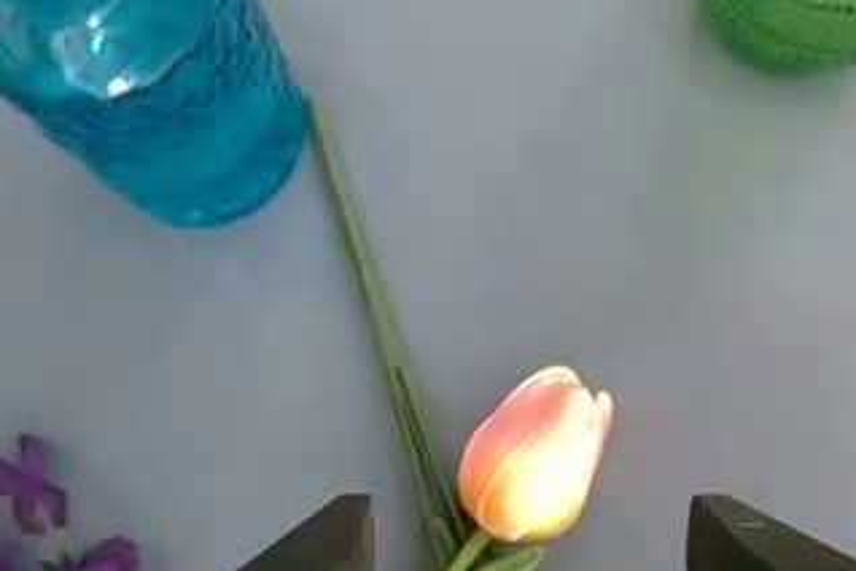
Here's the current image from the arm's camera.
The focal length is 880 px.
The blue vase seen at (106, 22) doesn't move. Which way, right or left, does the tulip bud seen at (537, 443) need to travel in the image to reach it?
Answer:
Left.
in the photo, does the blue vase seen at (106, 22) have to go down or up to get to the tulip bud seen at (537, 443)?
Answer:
Down.
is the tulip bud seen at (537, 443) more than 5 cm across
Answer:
No.
